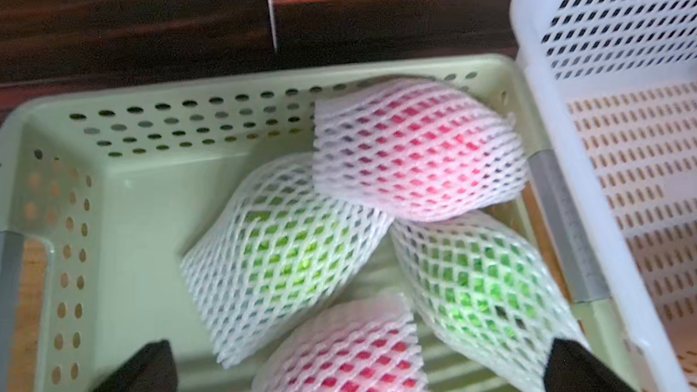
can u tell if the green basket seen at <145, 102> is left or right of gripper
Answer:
left
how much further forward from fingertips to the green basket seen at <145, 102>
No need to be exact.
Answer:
14 cm
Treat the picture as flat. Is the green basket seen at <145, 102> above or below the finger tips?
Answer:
above
